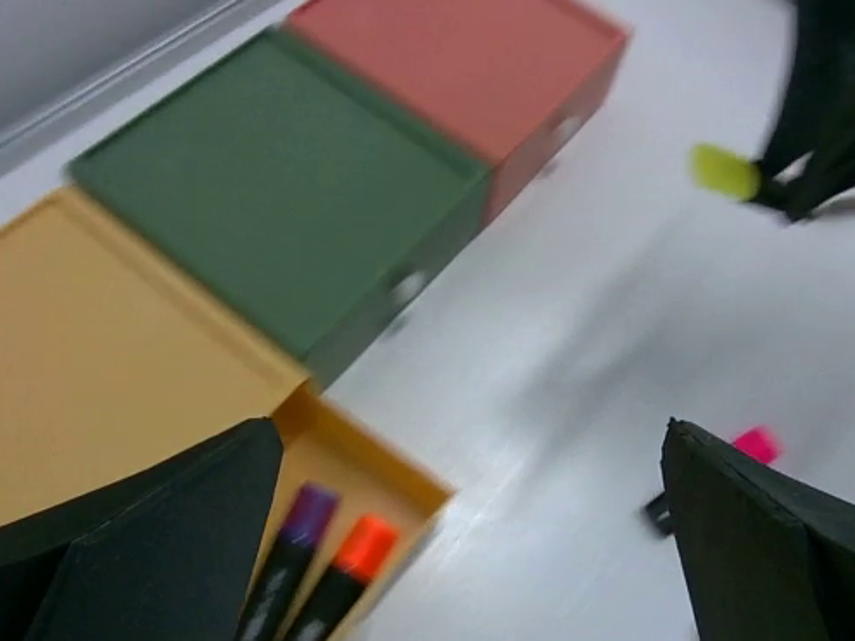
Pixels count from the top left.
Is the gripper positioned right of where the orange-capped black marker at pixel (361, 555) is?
Yes

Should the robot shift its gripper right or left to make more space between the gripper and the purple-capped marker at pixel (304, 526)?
Right

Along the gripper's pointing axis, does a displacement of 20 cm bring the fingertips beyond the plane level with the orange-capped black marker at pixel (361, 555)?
Yes

